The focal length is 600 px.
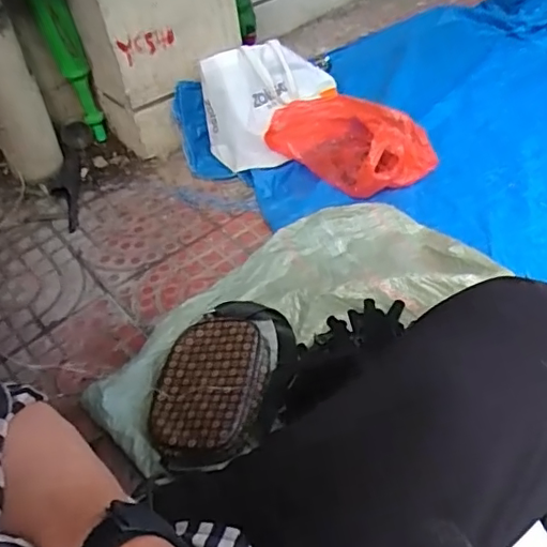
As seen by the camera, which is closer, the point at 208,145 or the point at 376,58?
the point at 208,145

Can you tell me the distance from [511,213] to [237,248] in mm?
540

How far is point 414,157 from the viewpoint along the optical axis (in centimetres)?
116.4

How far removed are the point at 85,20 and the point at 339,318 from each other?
2.393 feet

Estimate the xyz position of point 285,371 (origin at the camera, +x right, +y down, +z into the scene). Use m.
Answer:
(0.017, 0.143, 0.875)

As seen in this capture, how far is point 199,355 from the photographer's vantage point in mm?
906

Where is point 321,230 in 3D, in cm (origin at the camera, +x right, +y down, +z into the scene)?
(9.0, -8.0, 111.0)

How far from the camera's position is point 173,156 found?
131.1 centimetres

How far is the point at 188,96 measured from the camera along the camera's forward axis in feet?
4.18

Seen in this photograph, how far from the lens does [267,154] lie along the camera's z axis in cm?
126.8

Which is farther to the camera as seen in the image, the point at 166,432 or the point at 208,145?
the point at 208,145

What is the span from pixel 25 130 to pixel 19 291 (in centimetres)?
33.1

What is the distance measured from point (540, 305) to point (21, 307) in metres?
0.91

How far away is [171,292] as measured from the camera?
1.08 metres

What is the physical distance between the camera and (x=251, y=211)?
120.5 centimetres

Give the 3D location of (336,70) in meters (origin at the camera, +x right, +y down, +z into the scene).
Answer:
(0.161, -0.520, 1.519)

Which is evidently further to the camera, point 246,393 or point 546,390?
point 246,393

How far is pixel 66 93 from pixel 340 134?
61.6 centimetres

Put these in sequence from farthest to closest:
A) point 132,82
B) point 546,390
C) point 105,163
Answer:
point 105,163, point 132,82, point 546,390

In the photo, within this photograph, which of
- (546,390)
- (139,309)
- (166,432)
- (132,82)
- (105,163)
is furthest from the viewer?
(105,163)

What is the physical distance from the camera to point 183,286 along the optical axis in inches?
42.72

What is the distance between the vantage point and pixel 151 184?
1287 mm

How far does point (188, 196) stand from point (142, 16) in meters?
0.36
